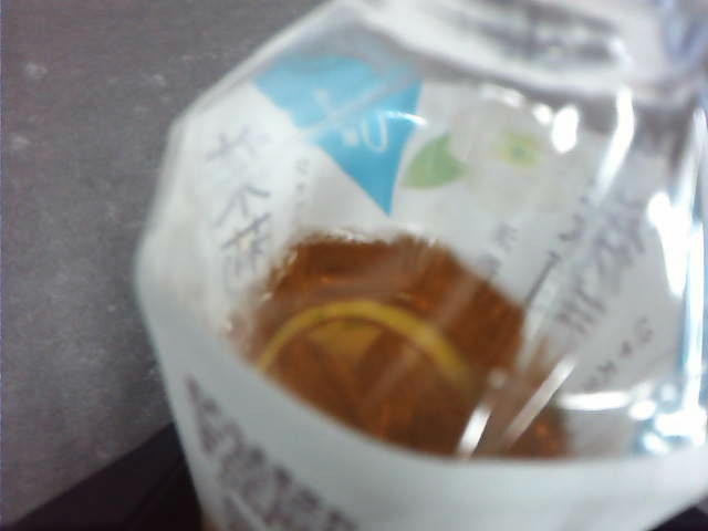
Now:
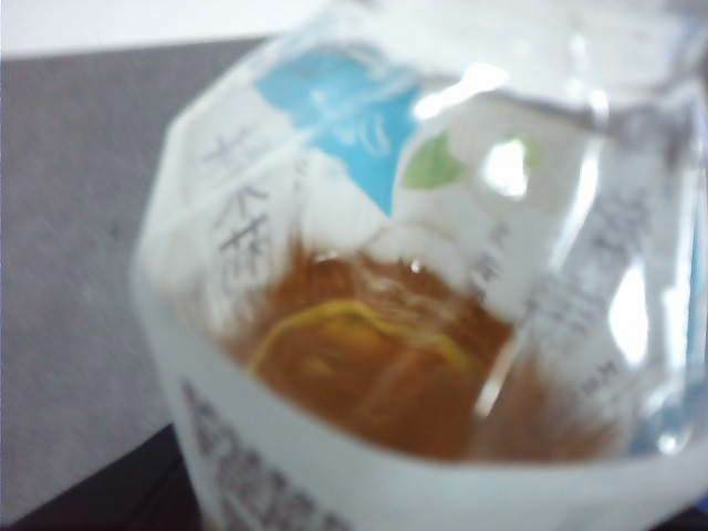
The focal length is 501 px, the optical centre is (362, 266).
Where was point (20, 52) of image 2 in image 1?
out of view
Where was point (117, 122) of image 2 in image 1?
out of view
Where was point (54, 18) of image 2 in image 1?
out of view
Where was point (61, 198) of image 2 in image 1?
out of view
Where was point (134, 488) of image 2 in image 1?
on the gripper
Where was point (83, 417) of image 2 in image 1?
out of view
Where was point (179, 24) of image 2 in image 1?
out of view
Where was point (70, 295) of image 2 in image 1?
out of view
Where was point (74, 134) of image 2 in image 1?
out of view
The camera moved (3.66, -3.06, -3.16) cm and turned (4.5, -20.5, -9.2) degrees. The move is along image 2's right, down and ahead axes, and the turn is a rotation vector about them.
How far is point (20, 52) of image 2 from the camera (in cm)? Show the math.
Same point in image 1: out of view, so can't triangulate
Depth ~ 55.0 cm
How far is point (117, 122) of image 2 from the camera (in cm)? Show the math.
Same point in image 1: out of view, so can't triangulate
Depth ~ 50.1 cm
